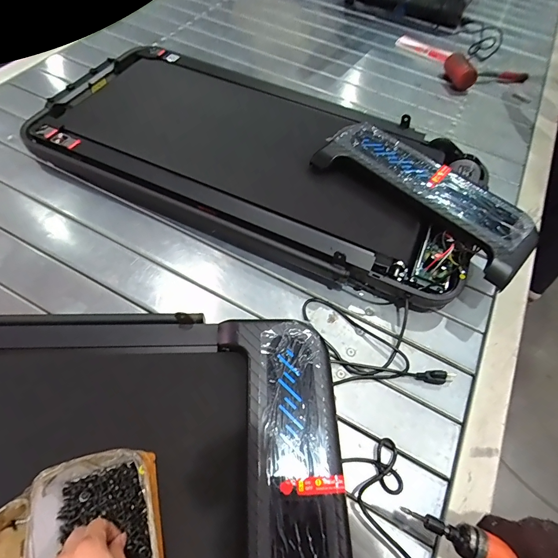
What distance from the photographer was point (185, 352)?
590 millimetres

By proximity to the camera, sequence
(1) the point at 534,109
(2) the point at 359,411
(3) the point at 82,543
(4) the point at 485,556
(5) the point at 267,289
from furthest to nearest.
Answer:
(1) the point at 534,109 > (5) the point at 267,289 > (2) the point at 359,411 > (4) the point at 485,556 > (3) the point at 82,543

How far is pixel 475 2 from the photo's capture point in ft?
6.011

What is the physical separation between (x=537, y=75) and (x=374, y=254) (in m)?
1.191

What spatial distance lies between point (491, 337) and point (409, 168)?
41.8 centimetres

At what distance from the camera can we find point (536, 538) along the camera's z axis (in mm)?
416

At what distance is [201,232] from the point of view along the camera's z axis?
2.720 feet

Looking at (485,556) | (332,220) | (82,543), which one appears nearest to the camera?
(82,543)

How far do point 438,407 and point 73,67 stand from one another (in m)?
1.495

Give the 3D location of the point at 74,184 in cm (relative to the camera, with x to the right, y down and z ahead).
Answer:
(-52.3, -24.1, 88.1)

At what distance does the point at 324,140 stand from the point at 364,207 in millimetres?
193

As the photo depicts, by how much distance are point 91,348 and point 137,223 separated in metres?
0.371

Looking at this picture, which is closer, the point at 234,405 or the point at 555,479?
the point at 234,405

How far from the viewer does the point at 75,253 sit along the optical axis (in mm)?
778

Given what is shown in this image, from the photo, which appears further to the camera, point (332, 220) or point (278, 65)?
point (278, 65)

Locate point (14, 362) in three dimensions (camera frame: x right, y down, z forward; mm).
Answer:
(-423, 134, 552)

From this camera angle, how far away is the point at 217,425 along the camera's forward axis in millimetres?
549

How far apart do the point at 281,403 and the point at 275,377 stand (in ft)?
0.131

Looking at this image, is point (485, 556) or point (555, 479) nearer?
point (485, 556)

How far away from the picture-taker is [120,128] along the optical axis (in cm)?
101.1

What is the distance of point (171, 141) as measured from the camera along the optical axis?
100.4 cm

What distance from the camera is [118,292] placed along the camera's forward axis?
0.733 m

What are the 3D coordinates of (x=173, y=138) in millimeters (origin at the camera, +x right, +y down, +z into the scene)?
(-309, -409, 1006)
